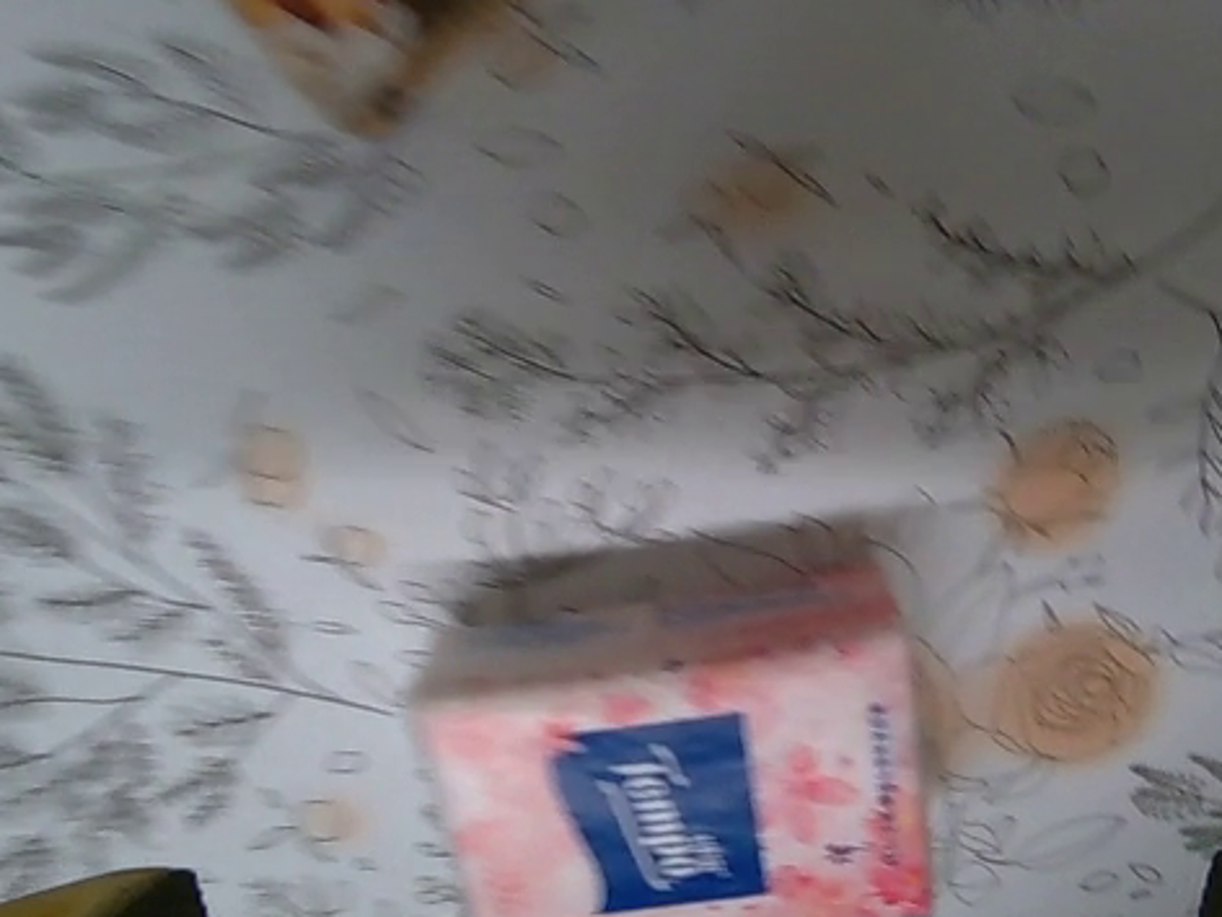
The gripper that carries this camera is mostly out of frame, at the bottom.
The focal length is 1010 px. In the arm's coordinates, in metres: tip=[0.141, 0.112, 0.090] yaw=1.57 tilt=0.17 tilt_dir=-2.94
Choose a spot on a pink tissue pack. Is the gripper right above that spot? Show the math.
Pink tissue pack: at (679, 783)
Where the gripper would land: (710, 669)
Gap right in the image ~ -0.005 m
Gap up in the image ~ -0.018 m
Image right, in the arm's axes = (cos(yaw), sin(yaw)) = (cos(1.57), sin(1.57)) = (0.001, 1.000)
Image up, in the arm's axes = (-sin(yaw), cos(yaw)) = (-1.000, 0.001)
Move = gap right * image right + gap up * image up = -0.005 * (0.001, 1.000) + (-0.018) * (-1.000, 0.001) = (0.018, -0.005) m
Goal = tip + move = (0.141, 0.112) + (0.018, -0.005) = (0.159, 0.107) m
Distance to move = sqrt(0.018**2 + (-0.005)**2) = 0.019 m
Lined up (within 0.02 m)? 0.019 < 0.02, so yes
